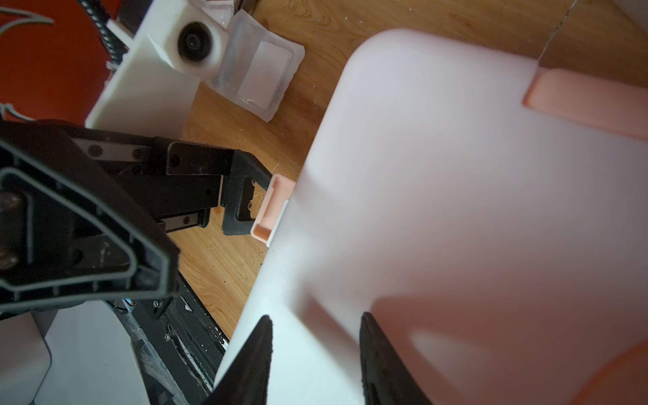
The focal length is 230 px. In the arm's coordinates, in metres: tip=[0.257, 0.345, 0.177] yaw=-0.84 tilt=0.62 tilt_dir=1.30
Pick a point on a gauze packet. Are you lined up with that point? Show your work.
Gauze packet: at (261, 75)
Going straight down, the gripper lands at: (326, 317)
Error right in the picture ≈ -0.143 m
Error up in the picture ≈ 0.210 m
Picture right, in the arm's axes = (cos(yaw), sin(yaw)) = (cos(-0.84), sin(-0.84)) = (0.667, -0.745)
Picture up, in the arm's axes = (-sin(yaw), cos(yaw)) = (0.745, 0.667)
Move = error right × picture right + error up × picture up = -0.143 × (0.667, -0.745) + 0.210 × (0.745, 0.667) = (0.061, 0.247) m
New position = tip + move = (0.257, 0.345) + (0.061, 0.247) = (0.318, 0.592) m
Length of the move = √(0.061² + 0.247²) = 0.254 m
Lined up (within 0.02 m)? 0.254 ≥ 0.02, so no
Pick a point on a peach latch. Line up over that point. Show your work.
Peach latch: at (272, 207)
Going straight down, the gripper lands at: (326, 317)
Error right in the picture ≈ -0.046 m
Error up in the picture ≈ 0.047 m
Picture right, in the arm's axes = (cos(yaw), sin(yaw)) = (cos(-0.84), sin(-0.84)) = (0.667, -0.745)
Picture up, in the arm's axes = (-sin(yaw), cos(yaw)) = (0.745, 0.667)
Move = error right × picture right + error up × picture up = -0.046 × (0.667, -0.745) + 0.047 × (0.745, 0.667) = (0.004, 0.066) m
New position = tip + move = (0.257, 0.345) + (0.004, 0.066) = (0.261, 0.411) m
Length of the move = √(0.004² + 0.066²) = 0.066 m
Lined up to begin with (within 0.02 m)? 0.066 ≥ 0.02, so no
